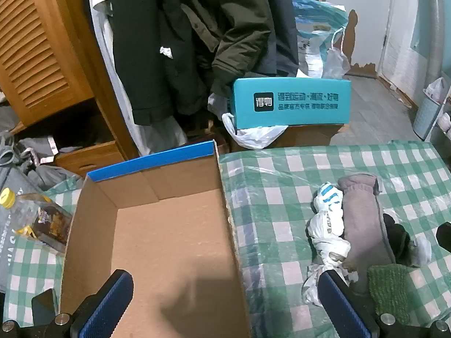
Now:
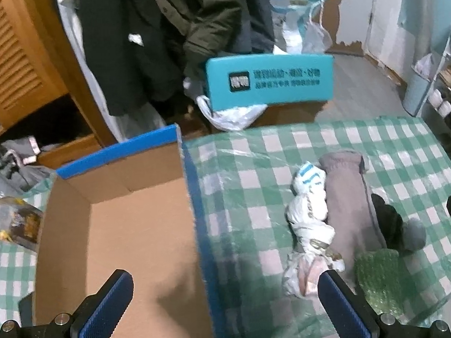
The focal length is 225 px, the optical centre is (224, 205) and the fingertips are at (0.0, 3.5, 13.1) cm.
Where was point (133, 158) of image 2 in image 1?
[167, 167]
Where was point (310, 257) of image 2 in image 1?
[328, 268]
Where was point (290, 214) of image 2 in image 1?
[311, 229]
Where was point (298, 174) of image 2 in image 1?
[318, 193]
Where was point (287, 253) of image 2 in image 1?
[307, 265]
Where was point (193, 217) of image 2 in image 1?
[233, 227]
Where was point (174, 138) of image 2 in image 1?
[212, 152]
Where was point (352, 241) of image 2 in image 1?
[365, 256]
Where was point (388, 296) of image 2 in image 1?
[396, 306]
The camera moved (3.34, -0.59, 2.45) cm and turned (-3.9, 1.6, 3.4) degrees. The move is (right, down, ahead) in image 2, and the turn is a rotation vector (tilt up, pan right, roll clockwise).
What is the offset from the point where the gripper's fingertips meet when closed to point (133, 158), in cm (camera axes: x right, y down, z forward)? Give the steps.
Same point in image 1: (167, 167)
Lens distortion: too large to triangulate
Estimated depth ≈ 30.9 cm
Right of the camera ≈ -13.6 cm
Down from the camera ≈ -7.1 cm
Offset = (right, down, depth) - fingertips = (-13.6, -7.1, 30.9) - (0.0, 3.5, 13.1) = (-13.6, -10.6, 17.8) cm
Between the fingers? no
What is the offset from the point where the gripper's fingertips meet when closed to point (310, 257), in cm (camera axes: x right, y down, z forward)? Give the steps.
Same point in image 1: (328, 268)
Lens distortion: too large to triangulate
Estimated depth ≈ 26.5 cm
Right of the camera ≈ 10.8 cm
Down from the camera ≈ 6.5 cm
Offset = (right, down, depth) - fingertips = (10.8, 6.5, 26.5) - (0.0, 3.5, 13.1) = (10.8, 3.0, 13.4) cm
Between the fingers? no
